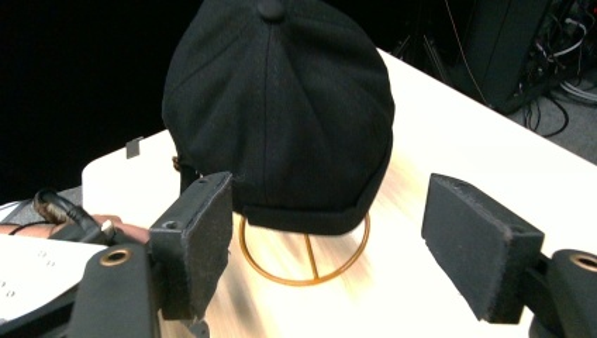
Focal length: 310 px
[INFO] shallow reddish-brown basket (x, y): can't see any shallow reddish-brown basket
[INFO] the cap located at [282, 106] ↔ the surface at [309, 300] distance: 22 centimeters
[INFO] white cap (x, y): can't see any white cap
